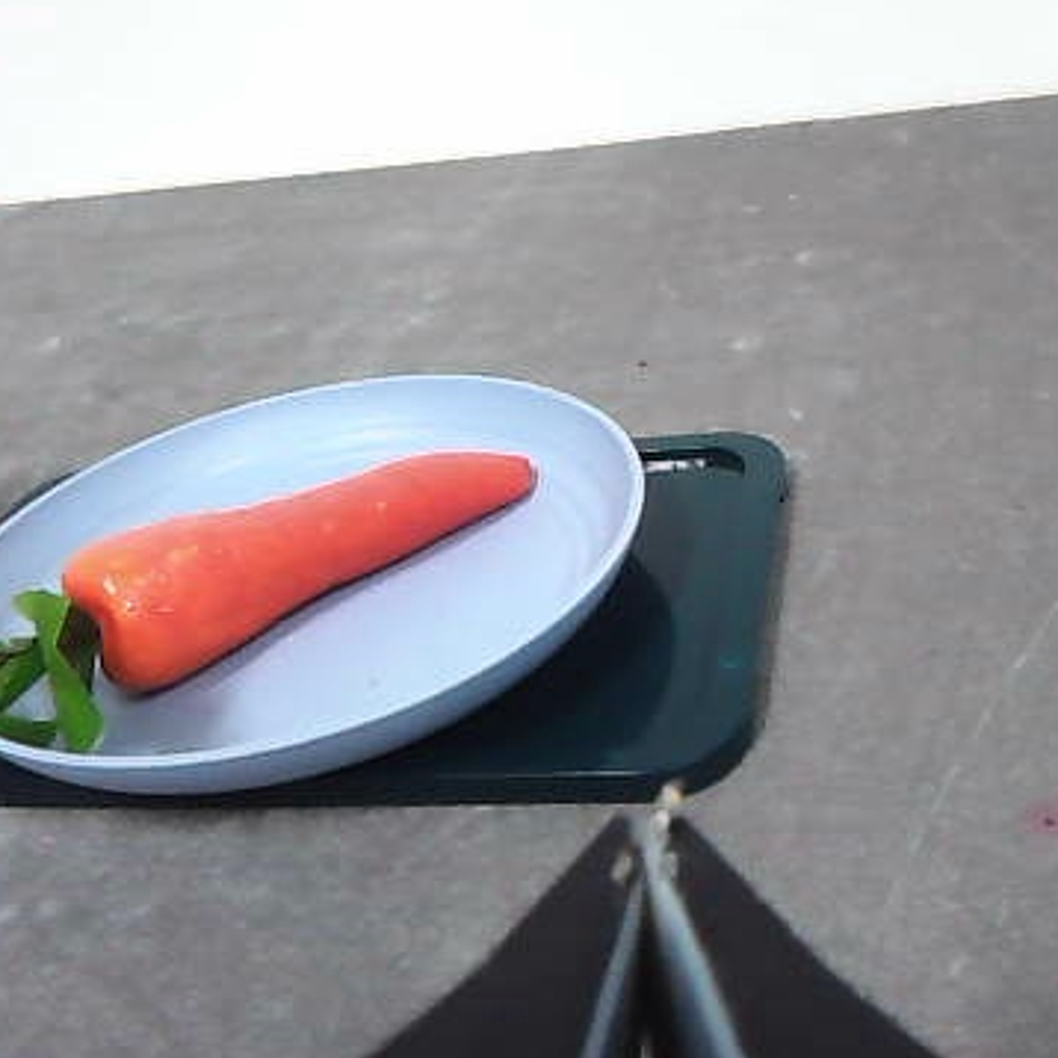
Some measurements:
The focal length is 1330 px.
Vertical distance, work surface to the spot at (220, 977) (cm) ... 0
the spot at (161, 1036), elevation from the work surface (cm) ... 0
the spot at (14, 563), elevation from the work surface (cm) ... 3
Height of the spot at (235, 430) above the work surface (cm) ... 3
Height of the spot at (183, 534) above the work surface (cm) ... 5
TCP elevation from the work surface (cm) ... 12
